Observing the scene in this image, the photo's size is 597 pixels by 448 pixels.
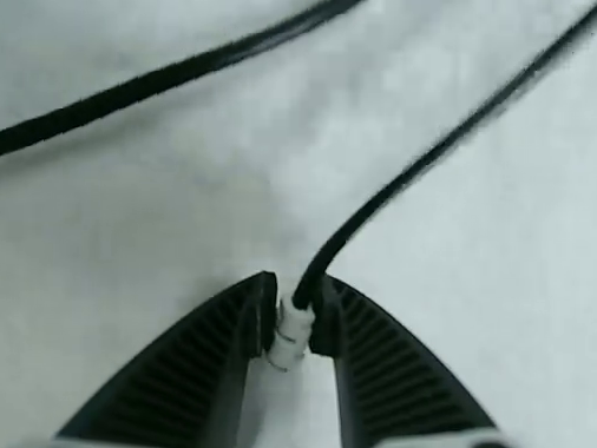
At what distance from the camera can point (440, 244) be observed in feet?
0.45

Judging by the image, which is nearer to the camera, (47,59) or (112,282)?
(47,59)

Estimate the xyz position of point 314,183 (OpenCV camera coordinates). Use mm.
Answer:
(4, -10, 133)

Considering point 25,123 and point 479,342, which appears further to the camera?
point 479,342

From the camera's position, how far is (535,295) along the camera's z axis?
0.462ft

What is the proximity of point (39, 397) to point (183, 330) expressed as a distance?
92mm

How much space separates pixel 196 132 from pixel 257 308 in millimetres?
46

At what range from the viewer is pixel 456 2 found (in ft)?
0.37

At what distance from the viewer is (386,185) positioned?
0.13m

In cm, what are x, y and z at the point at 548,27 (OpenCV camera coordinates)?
(5.3, -4.2, 11.3)

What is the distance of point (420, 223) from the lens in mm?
135

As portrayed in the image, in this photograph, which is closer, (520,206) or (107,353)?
(520,206)

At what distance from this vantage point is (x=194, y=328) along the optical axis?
0.11m

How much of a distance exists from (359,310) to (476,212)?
0.04 m

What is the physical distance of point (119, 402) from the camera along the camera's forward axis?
0.288ft

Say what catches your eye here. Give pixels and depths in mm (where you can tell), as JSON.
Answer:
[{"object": "white table", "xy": [107, 234], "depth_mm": 144}, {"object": "small white plug", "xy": [273, 429]}]

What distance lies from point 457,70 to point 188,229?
77 mm

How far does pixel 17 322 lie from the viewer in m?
0.16
